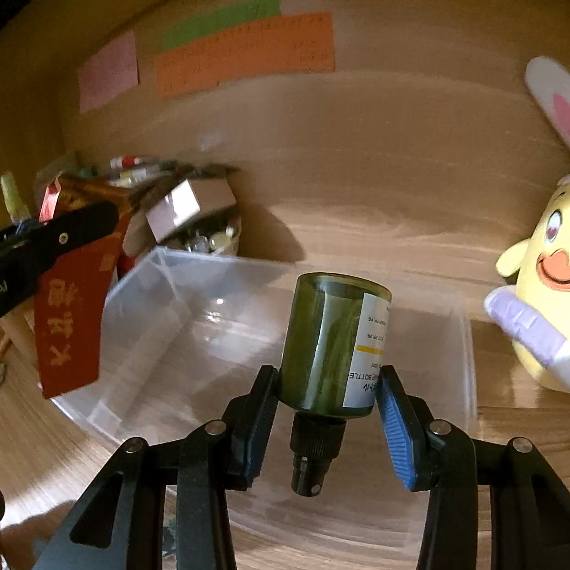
To fit around the dark green bottle at <338, 321>, the fingers should spread 3.6 cm.
The camera is separated from the dark green bottle at <338, 321> by 9.8 cm.
